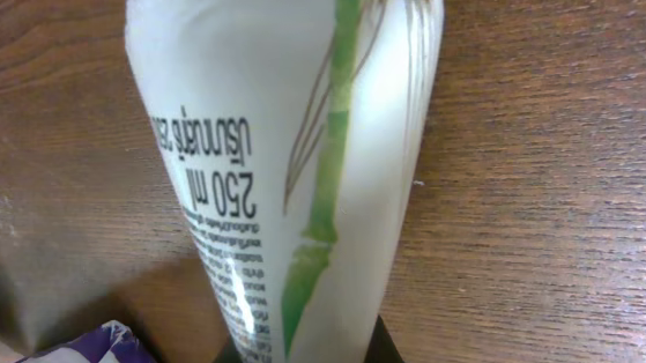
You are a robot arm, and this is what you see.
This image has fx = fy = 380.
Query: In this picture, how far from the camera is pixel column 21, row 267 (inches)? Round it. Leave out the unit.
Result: 7
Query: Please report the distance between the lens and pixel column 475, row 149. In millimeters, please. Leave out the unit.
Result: 87
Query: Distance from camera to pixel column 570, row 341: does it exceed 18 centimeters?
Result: no
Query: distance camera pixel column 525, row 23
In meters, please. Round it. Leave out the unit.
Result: 0.08
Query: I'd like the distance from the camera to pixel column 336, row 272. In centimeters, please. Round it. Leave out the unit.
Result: 6
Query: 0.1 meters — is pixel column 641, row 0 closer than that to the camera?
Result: yes
